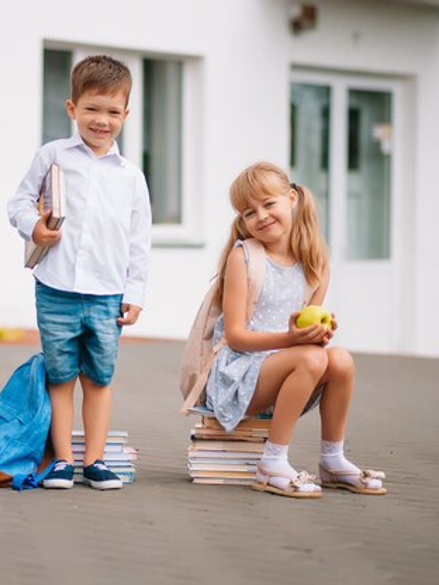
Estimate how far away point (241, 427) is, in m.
5.504
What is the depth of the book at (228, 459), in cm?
556.6
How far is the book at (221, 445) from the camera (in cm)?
556.6
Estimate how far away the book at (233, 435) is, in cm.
552.3
